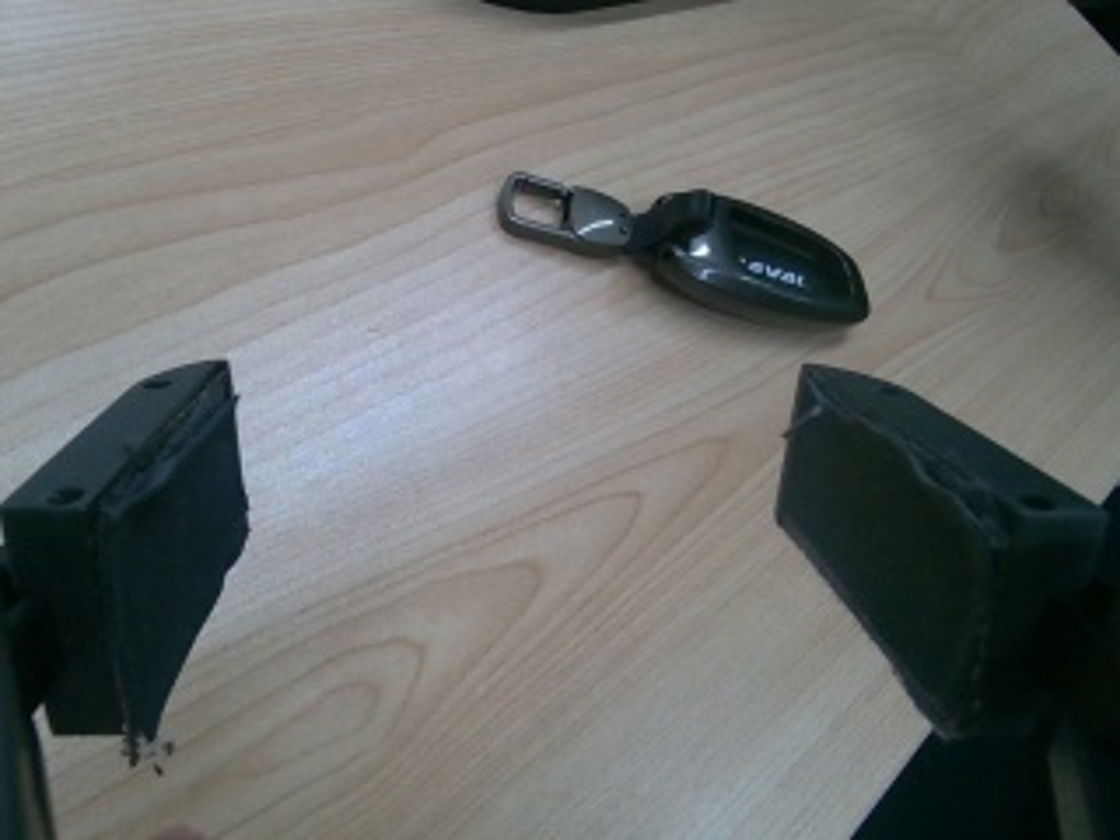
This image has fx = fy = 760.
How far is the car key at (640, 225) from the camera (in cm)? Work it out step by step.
Actual size ≈ 13.1 cm
Opposite edges: (508, 181), (867, 301)
Size in the image = √((867 − 508)² + (301 − 181)²) = 379 px
Depth = focal length × actual size ÷ size in the image = 760 × 13.1 ÷ 379 = 26.3 cm
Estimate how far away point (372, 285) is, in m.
0.206
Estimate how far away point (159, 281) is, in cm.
18.3
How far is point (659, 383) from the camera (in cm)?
23.0
